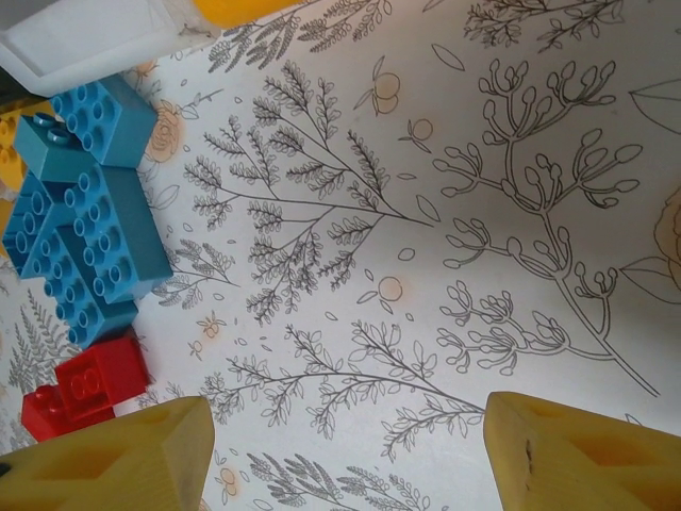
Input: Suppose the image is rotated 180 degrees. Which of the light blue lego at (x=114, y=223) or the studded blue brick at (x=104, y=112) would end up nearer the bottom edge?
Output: the studded blue brick
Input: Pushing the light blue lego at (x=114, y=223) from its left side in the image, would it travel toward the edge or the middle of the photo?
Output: the middle
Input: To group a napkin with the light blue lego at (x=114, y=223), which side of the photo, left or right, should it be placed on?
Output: left
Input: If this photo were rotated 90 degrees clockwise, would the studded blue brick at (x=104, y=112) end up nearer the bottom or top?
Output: top
